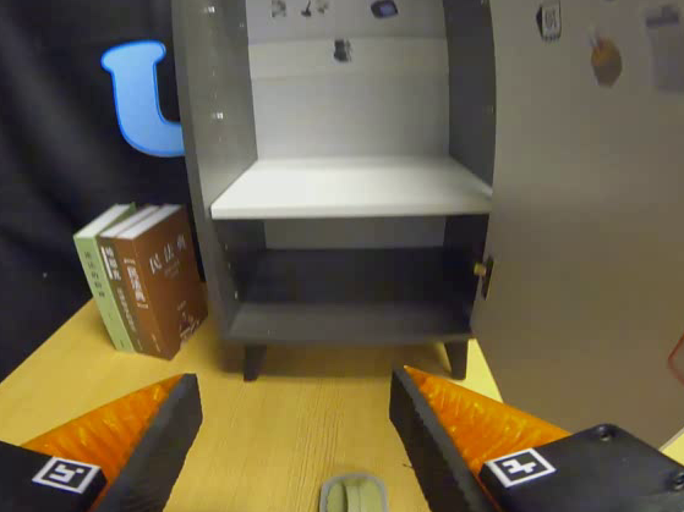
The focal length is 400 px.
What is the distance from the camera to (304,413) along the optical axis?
1.724 feet

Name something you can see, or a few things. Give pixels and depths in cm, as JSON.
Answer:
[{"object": "cabinet", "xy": [348, 108], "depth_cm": 64.8}, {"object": "bench", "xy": [286, 438], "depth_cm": 48.3}]

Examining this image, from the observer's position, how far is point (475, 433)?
4.01 inches

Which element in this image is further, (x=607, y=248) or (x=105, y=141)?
(x=105, y=141)

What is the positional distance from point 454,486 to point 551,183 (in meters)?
0.301

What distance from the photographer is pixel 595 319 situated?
0.253 meters

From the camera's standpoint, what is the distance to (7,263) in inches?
30.68

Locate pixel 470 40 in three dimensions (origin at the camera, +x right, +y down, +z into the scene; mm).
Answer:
(192, -337, 468)

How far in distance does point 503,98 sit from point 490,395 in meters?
0.465

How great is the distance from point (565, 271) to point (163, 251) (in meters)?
0.535

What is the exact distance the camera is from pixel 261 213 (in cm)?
44.2

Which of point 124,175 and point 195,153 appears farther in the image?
point 124,175

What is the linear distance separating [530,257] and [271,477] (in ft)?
1.338

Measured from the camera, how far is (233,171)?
1.736ft

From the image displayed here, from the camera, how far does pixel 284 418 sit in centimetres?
51.6

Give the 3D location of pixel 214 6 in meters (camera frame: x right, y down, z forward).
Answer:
(-0.158, -0.369, 0.405)

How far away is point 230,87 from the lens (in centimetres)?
50.3

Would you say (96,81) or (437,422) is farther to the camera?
(96,81)
